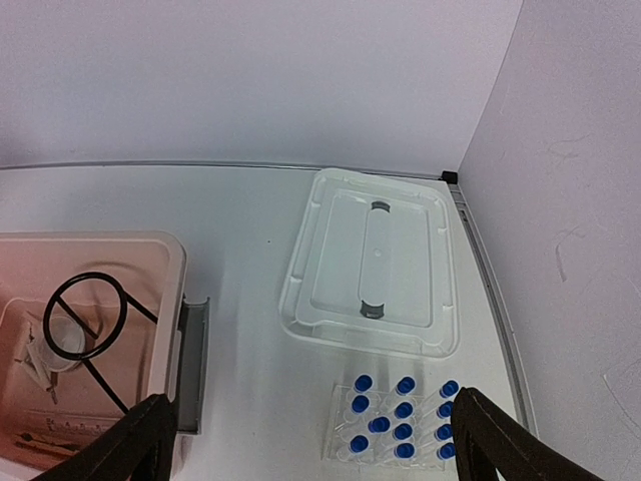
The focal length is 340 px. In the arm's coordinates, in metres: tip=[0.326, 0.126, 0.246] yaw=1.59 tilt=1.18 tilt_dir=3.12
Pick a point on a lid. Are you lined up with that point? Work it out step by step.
Lid: at (371, 286)
Spot straight below the gripper: (293, 468)
Offset right in the image: about 0.095 m
Offset up in the image: about 0.214 m
Image right, in the arm's axes = (cos(yaw), sin(yaw)) = (cos(1.59), sin(1.59)) = (-0.019, 1.000)
Image up, in the arm's axes = (-sin(yaw), cos(yaw)) = (-1.000, -0.019)
Move = offset right * image right + offset up * image up = 0.095 * (-0.019, 1.000) + 0.214 * (-1.000, -0.019) = (-0.216, 0.091) m
New position = tip + move = (0.326, 0.126) + (-0.216, 0.091) = (0.110, 0.217) m
Distance to move = sqrt((-0.216)^2 + 0.091^2) = 0.234 m
Lined up (within 0.02 m)? 0.234 >= 0.02, so no
